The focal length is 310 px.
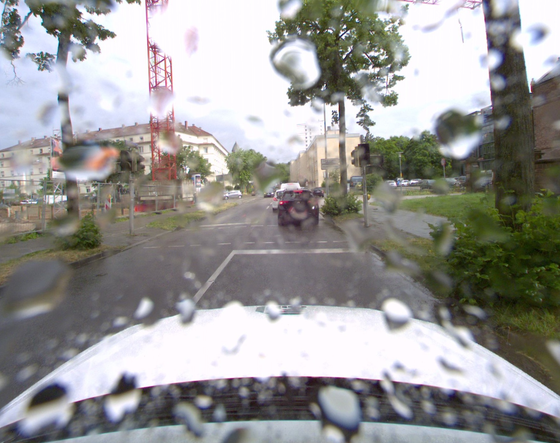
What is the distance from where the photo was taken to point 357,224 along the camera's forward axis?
12.0 m

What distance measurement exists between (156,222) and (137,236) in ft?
11.2

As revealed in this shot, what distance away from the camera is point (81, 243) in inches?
317

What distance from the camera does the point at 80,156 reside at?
677 inches

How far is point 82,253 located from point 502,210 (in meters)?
8.57

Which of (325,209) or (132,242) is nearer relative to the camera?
(132,242)

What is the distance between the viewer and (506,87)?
3.80 metres

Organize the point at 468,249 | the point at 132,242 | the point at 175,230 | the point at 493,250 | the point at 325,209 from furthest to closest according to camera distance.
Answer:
the point at 325,209 > the point at 175,230 > the point at 132,242 > the point at 468,249 > the point at 493,250

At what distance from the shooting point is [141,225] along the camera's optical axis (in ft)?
46.5

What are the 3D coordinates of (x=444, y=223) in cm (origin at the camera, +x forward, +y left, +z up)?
(394, -205, -1)

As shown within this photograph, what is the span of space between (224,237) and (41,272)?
16.6 ft

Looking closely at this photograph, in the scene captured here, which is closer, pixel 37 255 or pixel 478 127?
pixel 37 255

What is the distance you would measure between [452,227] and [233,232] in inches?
335

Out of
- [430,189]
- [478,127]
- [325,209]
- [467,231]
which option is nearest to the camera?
[467,231]

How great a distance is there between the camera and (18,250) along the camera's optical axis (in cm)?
856

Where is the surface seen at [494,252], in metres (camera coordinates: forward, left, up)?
(3.78, -2.54, -0.35)

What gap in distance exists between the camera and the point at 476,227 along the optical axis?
13.4 ft

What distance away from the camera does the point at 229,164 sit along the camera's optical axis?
231 ft

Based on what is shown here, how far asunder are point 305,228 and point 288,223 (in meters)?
0.79

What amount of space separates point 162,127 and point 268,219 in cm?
2398

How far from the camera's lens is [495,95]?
3.92 meters

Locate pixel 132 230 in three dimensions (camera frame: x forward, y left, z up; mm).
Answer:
(11416, 5431, -267)

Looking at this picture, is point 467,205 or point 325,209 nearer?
point 467,205
